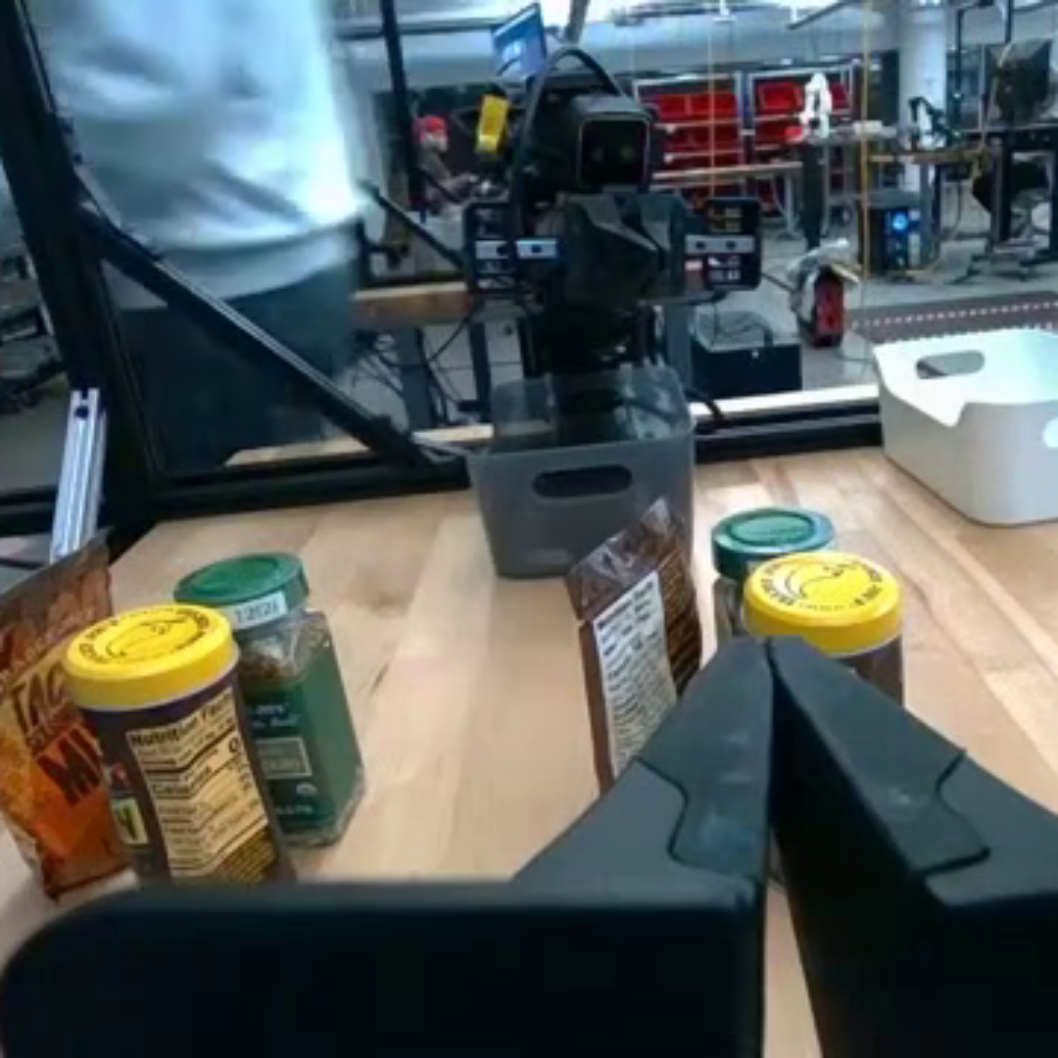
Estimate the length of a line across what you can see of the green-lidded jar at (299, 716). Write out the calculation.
Real size ≈ 11.1 cm
Edge pixels: (228, 559), (347, 821)
Size in the image = sqrt((347 - 228)^2 + (821 - 559)^2) = 288 px
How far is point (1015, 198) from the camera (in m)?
5.478
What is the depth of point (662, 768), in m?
0.074
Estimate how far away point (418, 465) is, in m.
0.748
